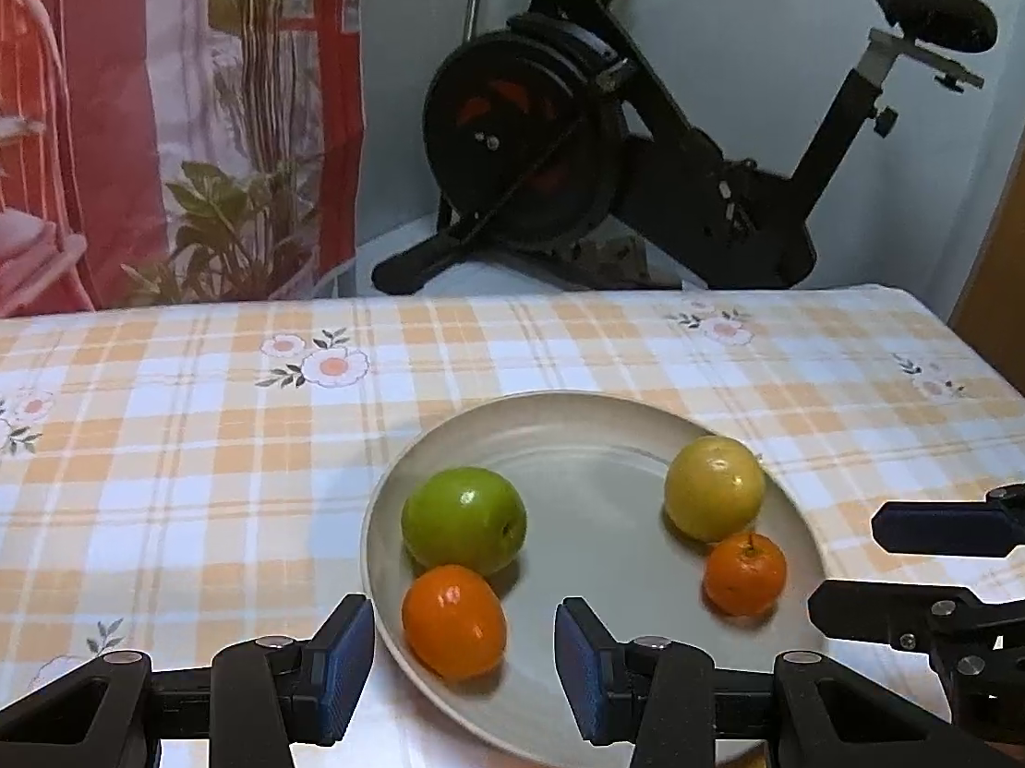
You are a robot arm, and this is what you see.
is the orange over 8 cm wide
(Y/N)
Answer:
N
How far away from the viewer does the green apple sit in centimetres? Tell me briefly.
Answer:
That's 25.5 cm.
Along the viewing direction, how far away is the checked tablecloth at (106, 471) in centimetres? Tell me briefly.
Answer:
About 31.4 cm from the camera.
